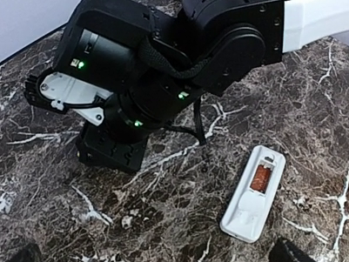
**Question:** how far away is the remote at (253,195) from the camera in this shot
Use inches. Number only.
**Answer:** 13.6

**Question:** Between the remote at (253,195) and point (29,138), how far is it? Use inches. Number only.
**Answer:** 12.2

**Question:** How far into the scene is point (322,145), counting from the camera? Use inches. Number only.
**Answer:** 16.8

